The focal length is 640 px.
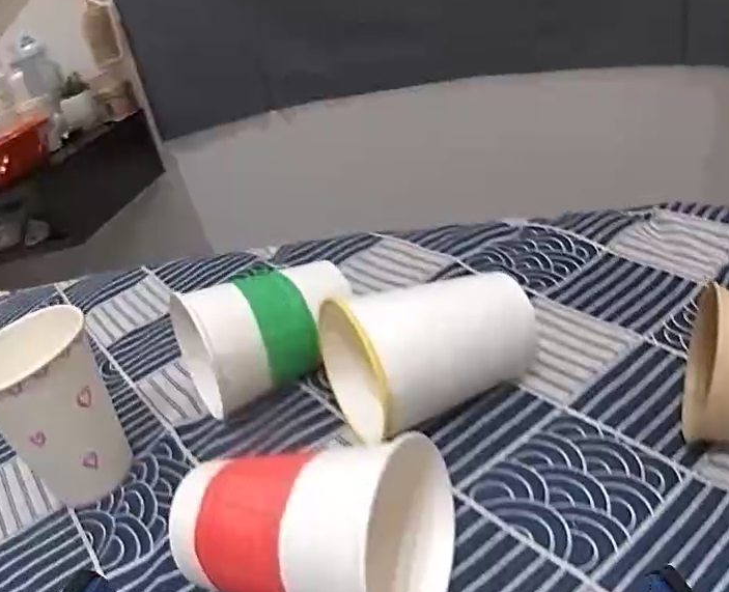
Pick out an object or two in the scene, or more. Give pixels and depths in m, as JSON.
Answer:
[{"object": "red-banded cup", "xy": [312, 537], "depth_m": 0.182}]

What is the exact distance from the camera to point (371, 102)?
102.1cm

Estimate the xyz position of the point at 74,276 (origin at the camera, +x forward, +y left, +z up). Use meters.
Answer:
(1.323, 0.645, 0.061)

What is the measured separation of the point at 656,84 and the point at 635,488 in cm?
84.9

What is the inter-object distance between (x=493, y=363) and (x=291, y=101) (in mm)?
856

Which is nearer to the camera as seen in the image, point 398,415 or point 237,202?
point 398,415

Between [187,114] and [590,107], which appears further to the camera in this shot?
[187,114]

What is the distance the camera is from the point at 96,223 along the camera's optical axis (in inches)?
38.56

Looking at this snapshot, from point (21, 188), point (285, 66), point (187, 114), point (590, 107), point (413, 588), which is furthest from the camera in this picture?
point (187, 114)

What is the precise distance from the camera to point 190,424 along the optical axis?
1.137 feet

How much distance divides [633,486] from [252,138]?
98.0cm

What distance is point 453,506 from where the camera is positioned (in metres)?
0.232

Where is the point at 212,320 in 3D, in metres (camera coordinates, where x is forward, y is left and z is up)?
(0.313, 0.076, -0.011)

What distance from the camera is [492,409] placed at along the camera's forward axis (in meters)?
0.306

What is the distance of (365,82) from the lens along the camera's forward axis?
39.40 inches

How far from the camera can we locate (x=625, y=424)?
27.7 centimetres

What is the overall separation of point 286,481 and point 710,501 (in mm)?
172

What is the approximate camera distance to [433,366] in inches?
10.73
